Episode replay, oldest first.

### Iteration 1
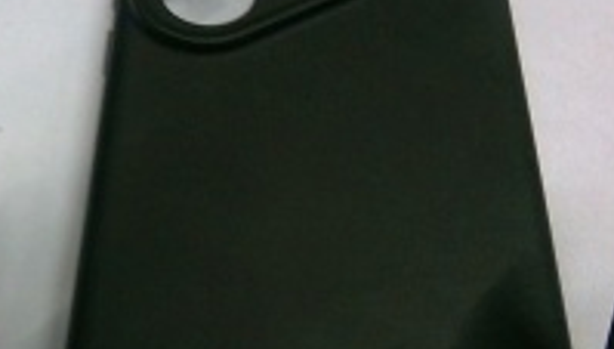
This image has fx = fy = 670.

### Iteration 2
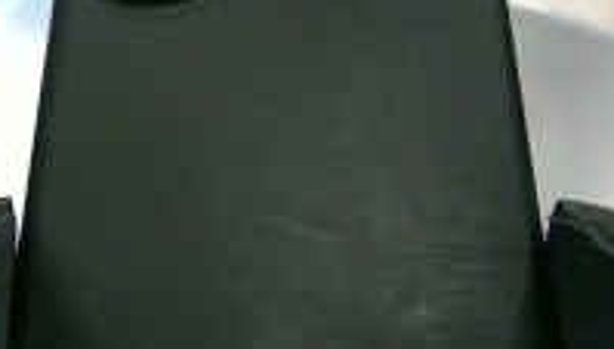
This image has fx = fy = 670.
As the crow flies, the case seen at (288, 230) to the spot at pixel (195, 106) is 2.2 centimetres.
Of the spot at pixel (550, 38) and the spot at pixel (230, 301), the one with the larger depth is the spot at pixel (550, 38).
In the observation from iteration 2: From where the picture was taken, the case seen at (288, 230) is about 8.7 centimetres away.
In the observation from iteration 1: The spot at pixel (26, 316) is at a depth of 10.5 centimetres.
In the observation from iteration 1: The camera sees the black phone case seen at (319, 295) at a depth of 10.4 centimetres.
